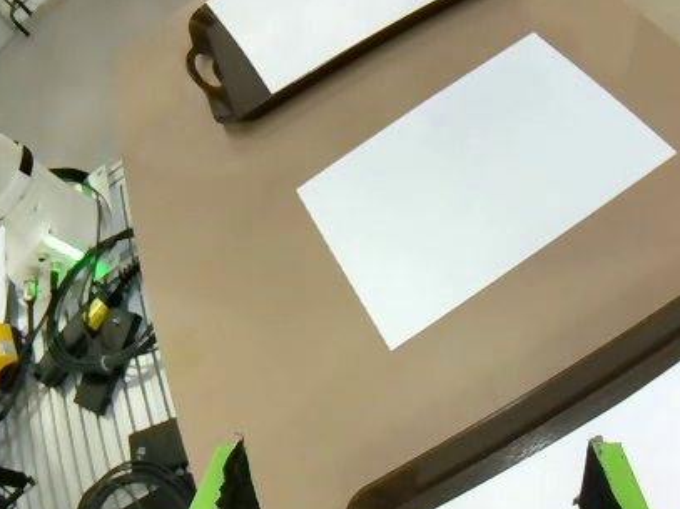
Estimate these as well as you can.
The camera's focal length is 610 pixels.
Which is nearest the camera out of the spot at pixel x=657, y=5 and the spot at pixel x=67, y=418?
spot at pixel x=67, y=418
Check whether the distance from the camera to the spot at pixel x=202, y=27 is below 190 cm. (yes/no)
Yes
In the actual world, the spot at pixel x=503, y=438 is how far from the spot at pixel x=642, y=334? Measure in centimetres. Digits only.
12.2
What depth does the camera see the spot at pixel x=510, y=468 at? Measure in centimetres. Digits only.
39.2
